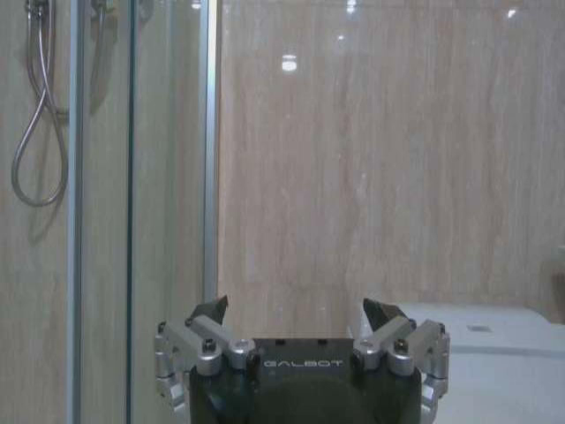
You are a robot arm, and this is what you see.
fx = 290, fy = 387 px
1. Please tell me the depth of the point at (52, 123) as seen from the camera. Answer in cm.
approx. 76.3 centimeters
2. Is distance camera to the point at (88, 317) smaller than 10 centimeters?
no
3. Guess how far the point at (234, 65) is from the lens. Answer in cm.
approx. 74.6 centimeters
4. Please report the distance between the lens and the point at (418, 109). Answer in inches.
approx. 28.5 inches
